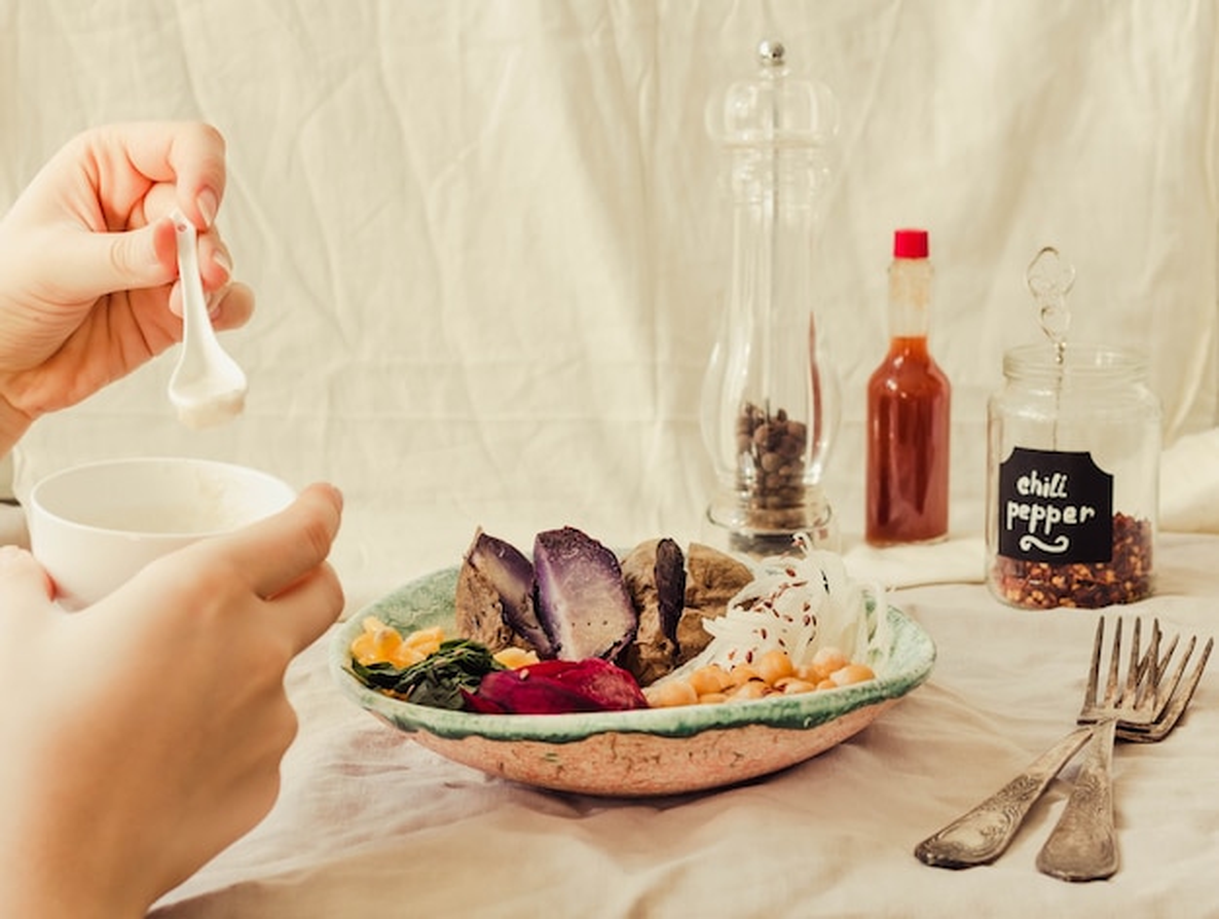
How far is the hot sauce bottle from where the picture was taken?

Depth: 1.38 meters.

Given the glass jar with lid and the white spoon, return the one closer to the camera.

The white spoon, it seems.

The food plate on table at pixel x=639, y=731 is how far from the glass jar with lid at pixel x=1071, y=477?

Around 0.35 meters, point to point.

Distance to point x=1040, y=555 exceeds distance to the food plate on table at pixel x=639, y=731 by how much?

Roughly 0.30 meters farther from the camera.

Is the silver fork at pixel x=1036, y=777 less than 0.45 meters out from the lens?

no

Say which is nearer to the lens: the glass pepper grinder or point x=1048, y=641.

Pretty sure it's point x=1048, y=641.

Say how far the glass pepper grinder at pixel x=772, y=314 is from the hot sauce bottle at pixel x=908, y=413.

About 0.09 meters, straight-line.

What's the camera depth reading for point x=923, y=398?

I'd estimate 1.38 meters.

